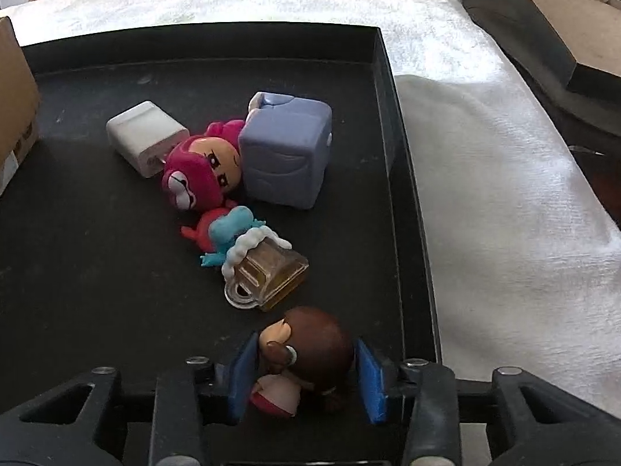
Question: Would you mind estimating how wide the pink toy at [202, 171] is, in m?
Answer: 0.035

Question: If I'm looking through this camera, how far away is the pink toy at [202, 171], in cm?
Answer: 18.5

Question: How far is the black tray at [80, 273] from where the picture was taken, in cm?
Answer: 17.8

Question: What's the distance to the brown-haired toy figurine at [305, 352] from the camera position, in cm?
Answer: 11.8

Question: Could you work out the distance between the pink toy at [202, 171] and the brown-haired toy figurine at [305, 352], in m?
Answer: 0.102

